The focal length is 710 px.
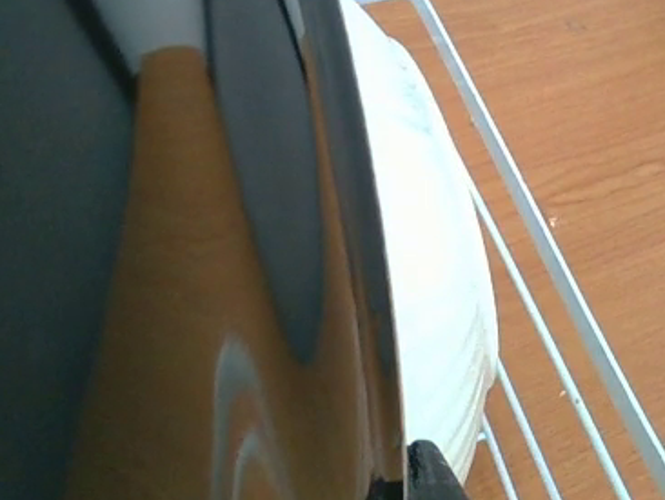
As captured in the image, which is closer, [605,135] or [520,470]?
[520,470]

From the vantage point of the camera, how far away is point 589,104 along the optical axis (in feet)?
1.45

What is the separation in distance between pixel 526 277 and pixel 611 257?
4.9 cm

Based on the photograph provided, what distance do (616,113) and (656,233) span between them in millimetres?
92

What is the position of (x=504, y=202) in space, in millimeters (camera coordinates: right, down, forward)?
(96, -26, 396)

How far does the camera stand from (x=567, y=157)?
417 mm

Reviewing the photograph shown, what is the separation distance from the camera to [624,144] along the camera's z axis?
0.42m

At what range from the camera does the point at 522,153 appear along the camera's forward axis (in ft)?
1.37

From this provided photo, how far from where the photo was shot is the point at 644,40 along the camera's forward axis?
479mm

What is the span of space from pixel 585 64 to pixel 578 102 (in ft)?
0.12

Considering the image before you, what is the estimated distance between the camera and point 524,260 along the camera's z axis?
1.228 feet

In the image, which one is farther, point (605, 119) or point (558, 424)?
point (605, 119)

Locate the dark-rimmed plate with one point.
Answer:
[295,344]

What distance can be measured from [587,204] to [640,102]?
0.10 m

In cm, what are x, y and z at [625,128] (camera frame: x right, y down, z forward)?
(17.9, -7.4, 43.1)

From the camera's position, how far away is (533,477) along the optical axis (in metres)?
0.31

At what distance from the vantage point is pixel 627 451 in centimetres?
31.8

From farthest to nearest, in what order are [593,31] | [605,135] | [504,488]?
1. [593,31]
2. [605,135]
3. [504,488]
